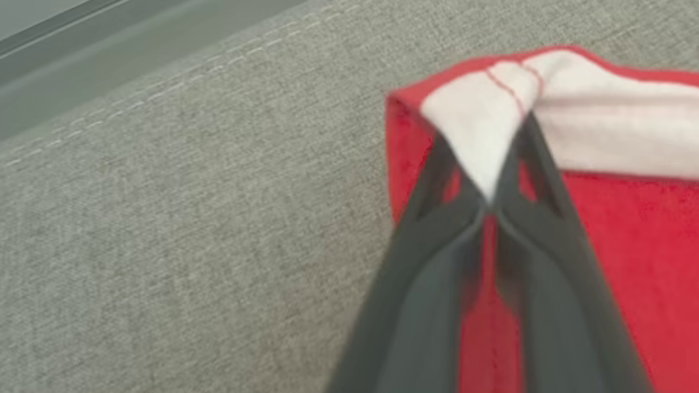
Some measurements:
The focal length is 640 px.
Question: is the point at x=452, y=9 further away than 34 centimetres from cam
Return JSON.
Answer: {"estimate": false}

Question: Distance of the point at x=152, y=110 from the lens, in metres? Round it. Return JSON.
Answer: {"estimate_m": 0.19}

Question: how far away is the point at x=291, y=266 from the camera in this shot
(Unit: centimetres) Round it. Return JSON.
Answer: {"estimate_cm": 16}

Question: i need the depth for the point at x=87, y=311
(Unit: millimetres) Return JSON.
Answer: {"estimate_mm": 171}

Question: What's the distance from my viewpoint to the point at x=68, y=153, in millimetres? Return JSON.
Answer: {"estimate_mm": 188}

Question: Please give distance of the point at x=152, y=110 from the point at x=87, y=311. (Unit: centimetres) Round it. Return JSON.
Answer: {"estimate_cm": 5}

